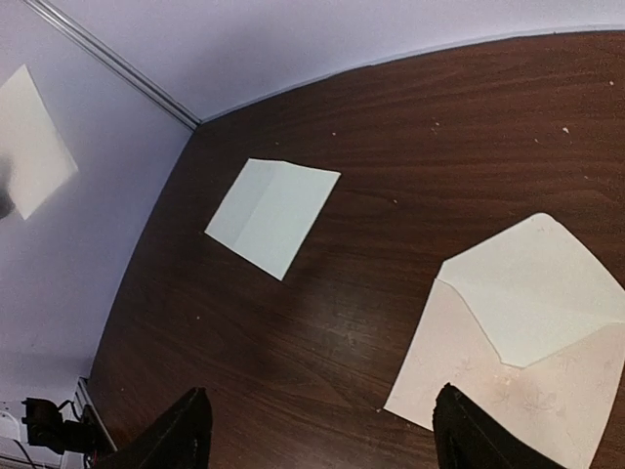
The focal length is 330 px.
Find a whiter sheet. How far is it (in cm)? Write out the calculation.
Pixel: (268, 212)
Opposite edges: (243, 256), (293, 164)
Size in pixels = √((293 − 243)² + (256 − 164)²) = 105 px
Physical size ≈ 13.8 cm
Distance = focal length × physical size / size in pixels = 330 × 13.8 / 105 = 43.4 cm
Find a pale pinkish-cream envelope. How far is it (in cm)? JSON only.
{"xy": [521, 327], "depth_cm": 19.7}
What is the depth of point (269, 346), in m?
0.326
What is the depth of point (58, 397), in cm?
55.2
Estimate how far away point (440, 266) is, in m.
0.258
